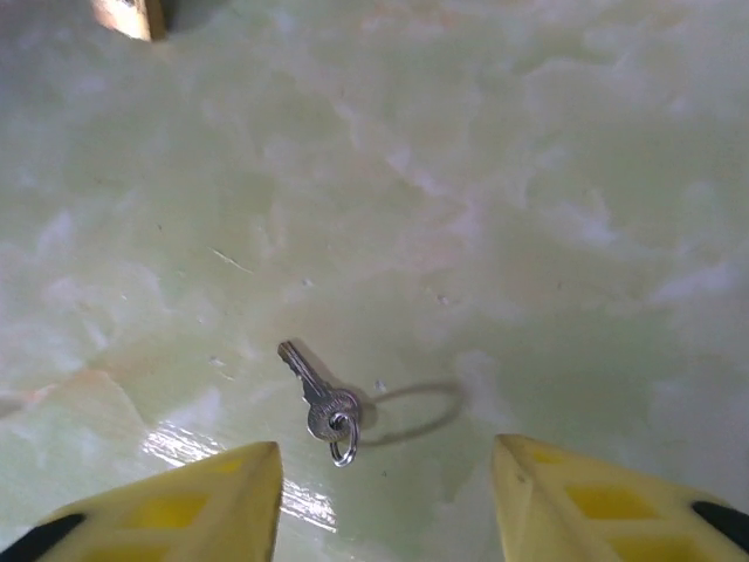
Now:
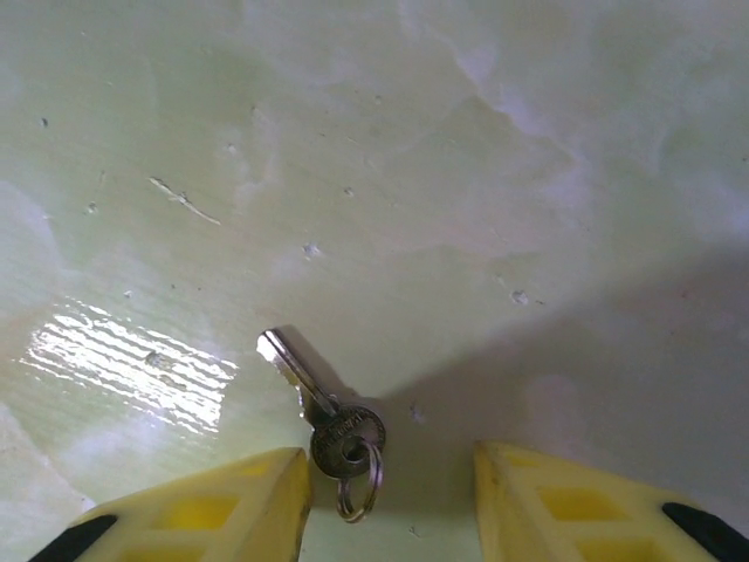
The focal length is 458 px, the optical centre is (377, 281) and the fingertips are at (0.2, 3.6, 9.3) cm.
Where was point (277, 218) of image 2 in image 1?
[286, 266]
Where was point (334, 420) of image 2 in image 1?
[324, 401]
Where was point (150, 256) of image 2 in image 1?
[213, 297]
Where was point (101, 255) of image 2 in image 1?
[185, 299]
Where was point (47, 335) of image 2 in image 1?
[154, 349]
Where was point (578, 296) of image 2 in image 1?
[482, 294]
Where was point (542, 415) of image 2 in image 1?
[467, 380]
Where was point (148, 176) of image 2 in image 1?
[212, 249]
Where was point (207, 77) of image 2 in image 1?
[245, 190]
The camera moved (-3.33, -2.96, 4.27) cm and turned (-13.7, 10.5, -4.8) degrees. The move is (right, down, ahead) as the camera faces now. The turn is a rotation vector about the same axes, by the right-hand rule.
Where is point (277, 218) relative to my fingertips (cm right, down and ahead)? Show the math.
In image 1: (286, 266)
Lens distortion: small
With the camera's turn undone = (286, 266) rotated by (13.7, -10.5, 4.8) degrees = (195, 137)
Parallax in x = 195 − 277 = -82 px
Pixels from centre = 195 − 377 = -182 px
Depth = (focal length × move right − pixels from centre × move ahead) / parallax = (458 × (-3.33) − (-182) × 4.27) / (-82) = (-1525.14 − (-777.14)) / (-82) = -748 / (-82) = 9.1 cm
Right of the camera = (x − centre x) × depth / focal length = (277 − 377) × 9.1 / 458 = -2.0 cm
Down from the camera = (y − centre y) × depth / focal length = (218 − 281) × 9.1 / 458 = -1.3 cm
From the fingertips = (right, down, depth) − fingertips = (-2.0, -1.3, 9.1) − (0.2, 3.6, 9.3) = (-2.2, -4.9, -0.2) cm
Is that point where the fingertips would close? no
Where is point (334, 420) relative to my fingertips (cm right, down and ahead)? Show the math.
In image 1: (324, 401)
Lens distortion: small
With the camera's turn undone = (324, 401) rotated by (13.7, -10.5, 4.8) degrees = (233, 283)
Parallax in y = 283 − 420 = -137 px
Pixels from centre = 283 − 281 = 2 px
Depth = (focal length × move down − pixels from centre × move ahead) / parallax = (458 × (-2.96) − 2 × 4.27) / (-137) = (-1355.68 − 8.54) / (-137) = -1364.22 / (-137) = 10.0 cm
Right of the camera = (x − centre x) × depth / focal length = (334 − 377) × 10.0 / 458 = -0.9 cm
Down from the camera = (y − centre y) × depth / focal length = (420 − 281) × 10.0 / 458 = 3.0 cm
From the fingertips = (right, down, depth) − fingertips = (-0.9, 3.0, 10.0) − (0.2, 3.6, 9.3) = (-1.1, -0.6, 0.7) cm
Is that point where the fingertips would close? maybe
